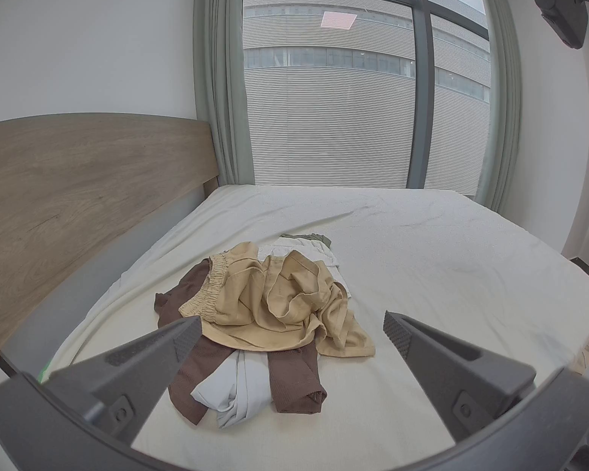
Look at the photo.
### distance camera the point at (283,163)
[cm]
Roughly 144.3 cm.

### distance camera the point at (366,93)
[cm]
Roughly 121.6 cm.

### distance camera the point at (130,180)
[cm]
Roughly 52.4 cm.

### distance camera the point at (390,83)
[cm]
Roughly 117.3 cm.

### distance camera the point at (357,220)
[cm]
Roughly 85.0 cm.

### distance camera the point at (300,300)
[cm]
Roughly 35.4 cm.

